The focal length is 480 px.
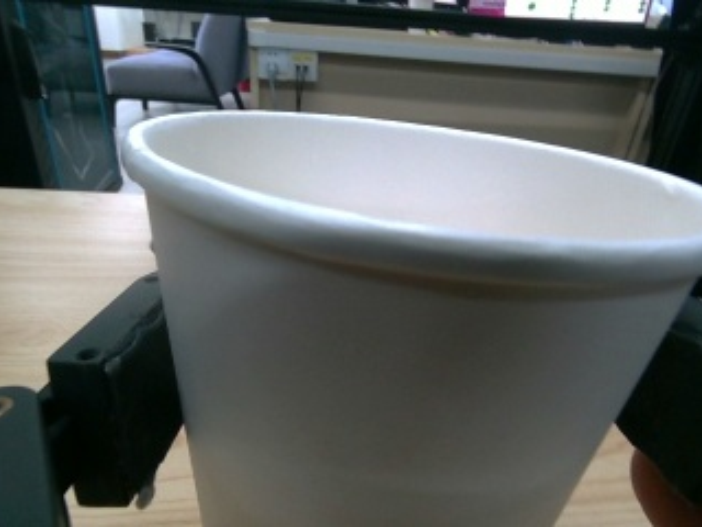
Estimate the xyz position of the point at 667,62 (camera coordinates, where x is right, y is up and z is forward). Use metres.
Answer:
(0.770, 0.488, 1.146)

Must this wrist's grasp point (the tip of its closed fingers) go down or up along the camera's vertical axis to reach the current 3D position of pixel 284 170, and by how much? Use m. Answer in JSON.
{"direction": "up", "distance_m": 0.025}

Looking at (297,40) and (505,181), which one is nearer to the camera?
(505,181)

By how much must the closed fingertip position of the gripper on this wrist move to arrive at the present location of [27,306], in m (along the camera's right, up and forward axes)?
(-0.175, -0.016, 0.131)

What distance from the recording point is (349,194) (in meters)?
0.104

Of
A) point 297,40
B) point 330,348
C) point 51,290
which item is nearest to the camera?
point 330,348

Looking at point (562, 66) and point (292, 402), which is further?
point (562, 66)

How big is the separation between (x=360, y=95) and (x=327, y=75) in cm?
11.2

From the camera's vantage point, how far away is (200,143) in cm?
8.2

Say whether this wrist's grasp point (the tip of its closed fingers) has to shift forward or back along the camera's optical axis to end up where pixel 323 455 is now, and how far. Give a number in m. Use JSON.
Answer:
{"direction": "back", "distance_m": 0.057}

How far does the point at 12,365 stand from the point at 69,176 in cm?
165.5

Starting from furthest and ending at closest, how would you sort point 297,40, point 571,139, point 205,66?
1. point 205,66
2. point 571,139
3. point 297,40

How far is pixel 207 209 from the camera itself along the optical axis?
0.151ft

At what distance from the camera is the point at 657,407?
7.2 cm

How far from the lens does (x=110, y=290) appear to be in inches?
10.32

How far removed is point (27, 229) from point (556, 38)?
107.8 cm

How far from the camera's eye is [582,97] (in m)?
1.440

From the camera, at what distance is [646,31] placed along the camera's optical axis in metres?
1.027

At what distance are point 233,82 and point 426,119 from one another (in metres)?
2.191

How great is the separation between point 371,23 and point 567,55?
0.662m

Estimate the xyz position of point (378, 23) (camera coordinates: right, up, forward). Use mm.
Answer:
(58, 507, 1002)

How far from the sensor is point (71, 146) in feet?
5.282

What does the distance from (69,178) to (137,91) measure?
1.590 meters

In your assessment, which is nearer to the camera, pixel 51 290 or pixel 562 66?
pixel 51 290

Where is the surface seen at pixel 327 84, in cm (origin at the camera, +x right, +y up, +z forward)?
(-6.8, 52.9, 140.6)

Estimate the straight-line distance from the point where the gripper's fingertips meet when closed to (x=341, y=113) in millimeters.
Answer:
1413

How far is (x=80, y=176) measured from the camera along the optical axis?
169.6 centimetres
